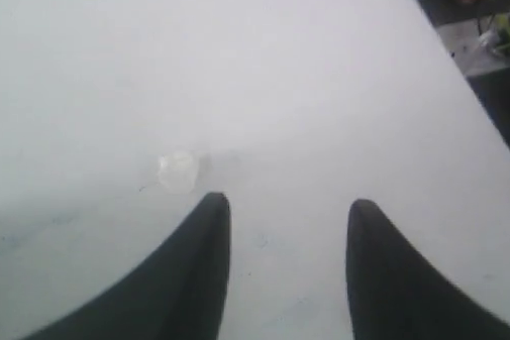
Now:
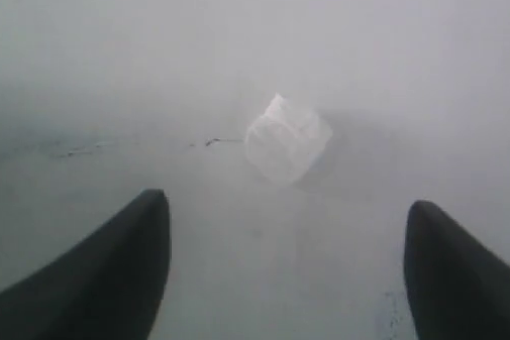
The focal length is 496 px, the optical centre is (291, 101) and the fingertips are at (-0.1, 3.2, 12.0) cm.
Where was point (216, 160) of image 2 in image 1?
[147, 196]
